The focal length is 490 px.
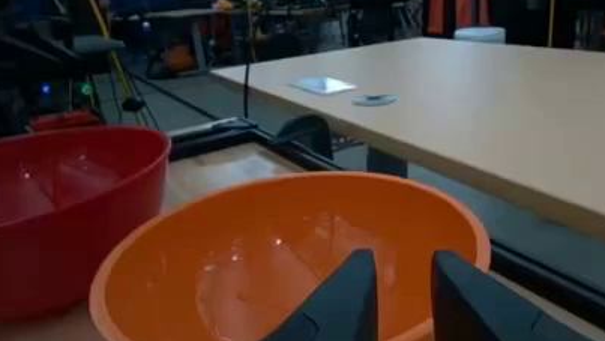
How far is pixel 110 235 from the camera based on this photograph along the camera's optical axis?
0.38 meters

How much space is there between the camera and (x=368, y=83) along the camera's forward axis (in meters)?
0.95

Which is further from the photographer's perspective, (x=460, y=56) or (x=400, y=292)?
(x=460, y=56)

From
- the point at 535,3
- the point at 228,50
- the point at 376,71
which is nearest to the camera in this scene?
the point at 376,71

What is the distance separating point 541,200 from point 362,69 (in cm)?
69.6

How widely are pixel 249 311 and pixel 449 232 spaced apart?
0.14m

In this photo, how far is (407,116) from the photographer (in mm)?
704

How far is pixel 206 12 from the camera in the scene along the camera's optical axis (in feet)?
14.15

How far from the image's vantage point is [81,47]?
3.675ft

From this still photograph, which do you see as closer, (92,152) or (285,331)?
(285,331)

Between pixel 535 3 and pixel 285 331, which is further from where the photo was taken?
pixel 535 3

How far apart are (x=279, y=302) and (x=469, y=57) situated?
3.036 feet

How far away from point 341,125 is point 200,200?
423 millimetres

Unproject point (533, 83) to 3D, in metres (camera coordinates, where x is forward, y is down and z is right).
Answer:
(0.800, -0.151, 0.399)

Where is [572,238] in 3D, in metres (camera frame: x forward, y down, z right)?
(0.424, 0.063, 0.252)

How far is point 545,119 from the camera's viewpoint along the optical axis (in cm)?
61.8

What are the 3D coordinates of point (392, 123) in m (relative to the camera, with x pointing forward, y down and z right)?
(0.681, -0.066, 0.129)

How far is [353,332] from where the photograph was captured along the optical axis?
66mm

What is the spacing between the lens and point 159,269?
0.31 metres

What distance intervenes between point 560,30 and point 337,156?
2601mm

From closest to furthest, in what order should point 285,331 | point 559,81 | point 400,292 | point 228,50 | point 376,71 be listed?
point 285,331 → point 400,292 → point 559,81 → point 376,71 → point 228,50

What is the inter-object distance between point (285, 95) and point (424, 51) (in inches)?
18.85

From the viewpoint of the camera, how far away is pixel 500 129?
23.76 inches
